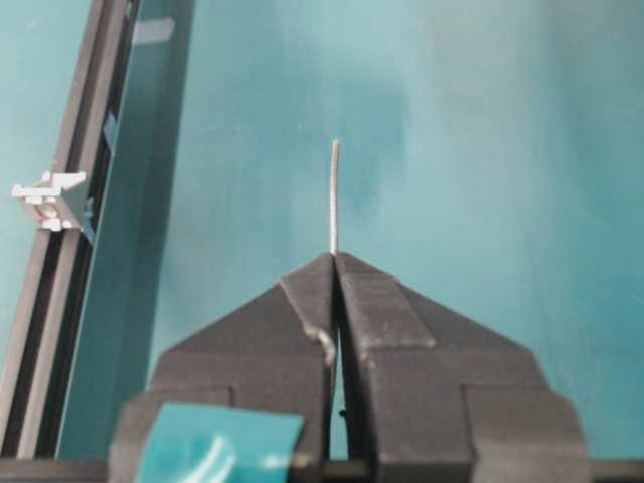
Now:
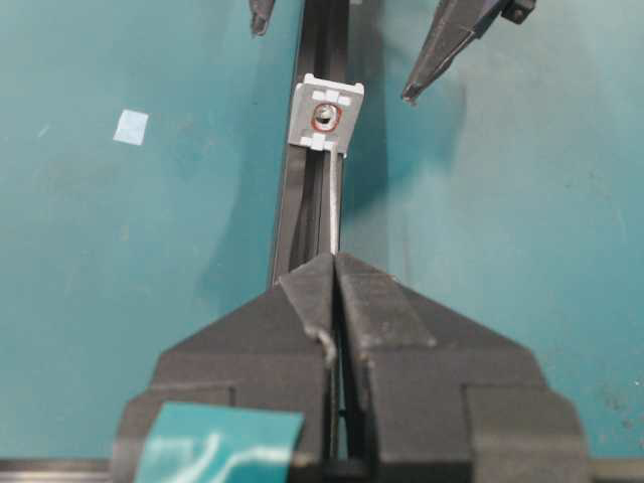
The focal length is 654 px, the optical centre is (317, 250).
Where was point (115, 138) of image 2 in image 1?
out of view
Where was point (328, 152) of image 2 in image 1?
[69, 228]
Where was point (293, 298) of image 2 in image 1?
on the gripper
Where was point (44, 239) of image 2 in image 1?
out of view
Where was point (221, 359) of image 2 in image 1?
on the gripper
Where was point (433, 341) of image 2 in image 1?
on the gripper
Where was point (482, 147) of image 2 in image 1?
[260, 165]
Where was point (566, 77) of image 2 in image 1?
[359, 70]
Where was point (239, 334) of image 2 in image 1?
on the gripper
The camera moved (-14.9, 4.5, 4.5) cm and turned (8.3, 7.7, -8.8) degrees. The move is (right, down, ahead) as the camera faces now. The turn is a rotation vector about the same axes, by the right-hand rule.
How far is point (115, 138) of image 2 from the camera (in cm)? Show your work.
Match in image 1: out of view, so can't triangulate
Estimated depth ≈ 25.4 cm
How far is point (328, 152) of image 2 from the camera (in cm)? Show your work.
Match in image 1: (69, 228)
Lens distortion: small
With the camera's turn undone = (69, 228) rotated by (-8.3, -7.7, 8.8) degrees = (-38, 277)
Shift in x = -38 - 328 = -366 px
Pixels from centre = -38 - 317 = -355 px
Depth = (focal length × move right - pixels from centre × move ahead) / shift = (654 × (-14.9) - (-355) × 4.5) / (-366) = (-9744.6 - (-1597.5)) / (-366) = -8147.1 / (-366) = 22.3 cm
